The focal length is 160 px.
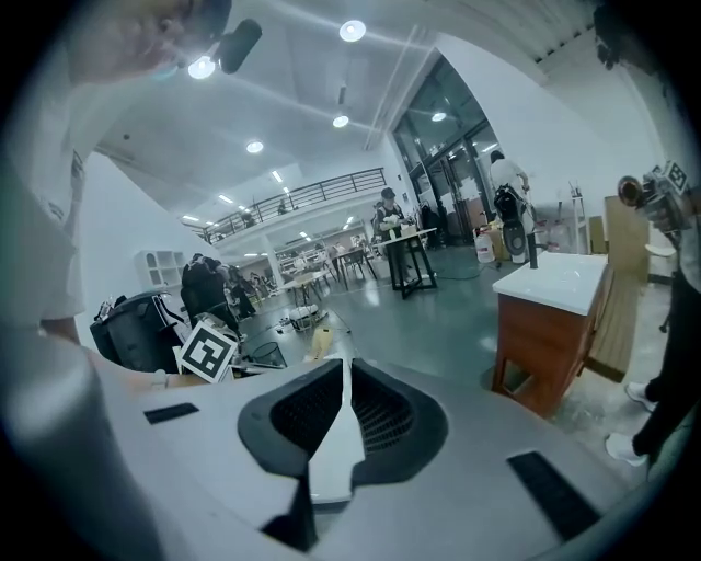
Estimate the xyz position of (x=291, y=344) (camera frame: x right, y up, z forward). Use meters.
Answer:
(-0.664, -0.789, 1.867)

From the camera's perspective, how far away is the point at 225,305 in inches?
52.81

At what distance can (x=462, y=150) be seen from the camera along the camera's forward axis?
2.95m

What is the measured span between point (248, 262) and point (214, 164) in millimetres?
3950

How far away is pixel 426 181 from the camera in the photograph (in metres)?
4.79

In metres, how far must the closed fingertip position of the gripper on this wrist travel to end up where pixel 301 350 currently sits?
1.79

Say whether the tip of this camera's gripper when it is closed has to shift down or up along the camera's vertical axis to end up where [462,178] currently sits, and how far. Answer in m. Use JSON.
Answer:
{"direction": "up", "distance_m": 2.661}

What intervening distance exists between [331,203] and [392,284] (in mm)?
4591

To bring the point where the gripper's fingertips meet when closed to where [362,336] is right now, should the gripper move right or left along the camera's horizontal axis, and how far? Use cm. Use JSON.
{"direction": "right", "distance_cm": 15.6}

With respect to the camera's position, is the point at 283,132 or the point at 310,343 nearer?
the point at 310,343

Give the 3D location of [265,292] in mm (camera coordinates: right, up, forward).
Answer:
(-2967, -470, 5681)

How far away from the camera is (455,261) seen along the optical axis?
3054 millimetres

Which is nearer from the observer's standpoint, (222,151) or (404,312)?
(404,312)

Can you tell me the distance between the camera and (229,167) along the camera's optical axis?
475.6 cm

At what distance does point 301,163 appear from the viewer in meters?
5.88

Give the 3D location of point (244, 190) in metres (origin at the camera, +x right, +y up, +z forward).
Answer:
(-4.369, 3.813, 5.933)

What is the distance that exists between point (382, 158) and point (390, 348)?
25.070ft

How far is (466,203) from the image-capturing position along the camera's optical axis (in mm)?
3616

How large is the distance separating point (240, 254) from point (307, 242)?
2.74 metres

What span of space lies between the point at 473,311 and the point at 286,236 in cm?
600.6

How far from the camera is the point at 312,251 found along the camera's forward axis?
561.8cm

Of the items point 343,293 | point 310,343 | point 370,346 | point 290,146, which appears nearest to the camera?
point 370,346

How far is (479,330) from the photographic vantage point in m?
1.06

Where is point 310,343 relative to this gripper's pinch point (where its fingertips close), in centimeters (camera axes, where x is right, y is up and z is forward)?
(-40.2, -66.9, 165.8)

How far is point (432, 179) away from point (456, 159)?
3.800ft

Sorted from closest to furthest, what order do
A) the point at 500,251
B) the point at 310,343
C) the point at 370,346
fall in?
the point at 370,346
the point at 310,343
the point at 500,251

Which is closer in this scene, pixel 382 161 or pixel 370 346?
pixel 370 346
